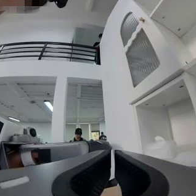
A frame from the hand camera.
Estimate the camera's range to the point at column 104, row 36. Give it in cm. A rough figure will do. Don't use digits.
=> two hundred twenty-three centimetres
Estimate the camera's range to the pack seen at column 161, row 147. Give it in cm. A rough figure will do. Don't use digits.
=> twenty-four centimetres
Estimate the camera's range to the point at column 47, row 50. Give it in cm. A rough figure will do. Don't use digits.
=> two hundred forty-eight centimetres
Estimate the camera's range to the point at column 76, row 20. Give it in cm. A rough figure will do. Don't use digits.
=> three hundred ten centimetres
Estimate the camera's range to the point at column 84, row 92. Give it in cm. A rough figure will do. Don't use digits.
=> two hundred ninety-five centimetres
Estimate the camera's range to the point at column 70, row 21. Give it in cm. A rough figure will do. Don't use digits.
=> three hundred eleven centimetres
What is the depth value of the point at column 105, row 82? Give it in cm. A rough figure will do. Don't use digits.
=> one hundred eighty-six centimetres
